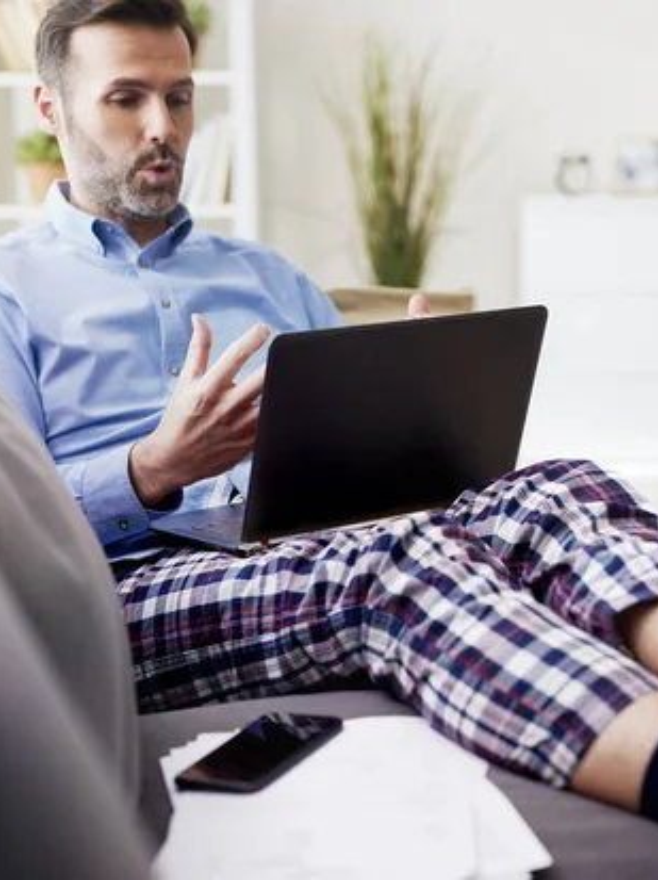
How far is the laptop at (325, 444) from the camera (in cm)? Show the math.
Edges: (153, 523), (521, 434)
Real size across the view ≈ 37.7 cm
Apparent size = √((521 - 153)² + (523 - 434)²) = 379 px
Focal length ≈ 1460 px
Distance = focal length · real size / apparent size = 1460 · 37.7 / 379 = 145.2 cm
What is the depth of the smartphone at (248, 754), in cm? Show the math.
Edges: (176, 785), (342, 720)
Real size across the view ≈ 13.8 cm
Apparent size = √((342 - 176)² + (785 - 720)²) = 178 px
Distance = focal length · real size / apparent size = 1460 · 13.8 / 178 = 113.2 cm
